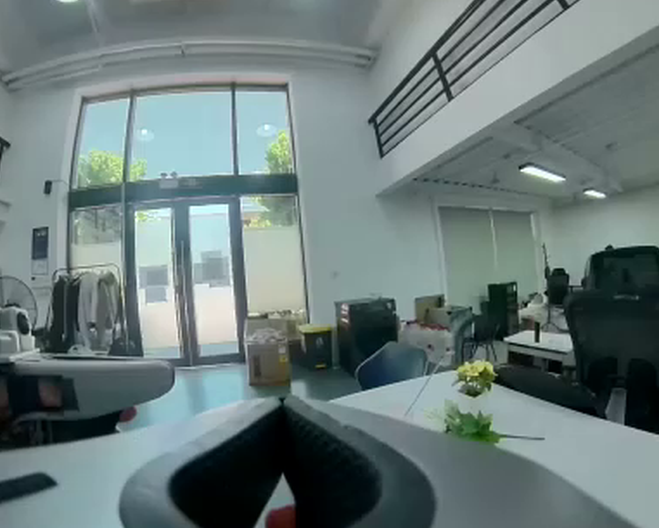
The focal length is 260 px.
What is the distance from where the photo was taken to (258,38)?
301.4 centimetres

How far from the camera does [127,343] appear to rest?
2524mm

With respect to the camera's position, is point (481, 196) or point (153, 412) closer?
point (153, 412)

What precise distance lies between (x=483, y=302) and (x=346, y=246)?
285.8cm

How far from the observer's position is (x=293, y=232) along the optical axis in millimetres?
3704

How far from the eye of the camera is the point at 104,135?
2.85 m

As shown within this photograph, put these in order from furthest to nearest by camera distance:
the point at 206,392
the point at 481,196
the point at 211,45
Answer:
1. the point at 481,196
2. the point at 211,45
3. the point at 206,392

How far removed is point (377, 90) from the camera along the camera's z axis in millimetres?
3866

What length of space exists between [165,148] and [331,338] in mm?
3560

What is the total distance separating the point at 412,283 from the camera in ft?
13.08

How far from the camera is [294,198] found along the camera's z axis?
3750mm

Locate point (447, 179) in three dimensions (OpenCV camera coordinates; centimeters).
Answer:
(195.8, -138.4, 413.4)

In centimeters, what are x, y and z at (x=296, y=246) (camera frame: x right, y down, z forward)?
(-46.7, -25.0, 370.5)

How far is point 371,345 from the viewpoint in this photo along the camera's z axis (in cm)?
286.9

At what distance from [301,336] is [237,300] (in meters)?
1.02

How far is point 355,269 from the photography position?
3722 millimetres

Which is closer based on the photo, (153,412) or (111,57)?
(153,412)

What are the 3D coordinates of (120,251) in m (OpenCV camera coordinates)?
(-2.827, -0.185, 2.858)

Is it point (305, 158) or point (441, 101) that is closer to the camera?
point (441, 101)

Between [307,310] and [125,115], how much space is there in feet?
13.58

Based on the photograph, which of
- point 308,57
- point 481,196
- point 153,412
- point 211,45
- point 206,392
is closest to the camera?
point 153,412

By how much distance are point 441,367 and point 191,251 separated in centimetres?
353.2

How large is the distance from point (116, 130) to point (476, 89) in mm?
4630
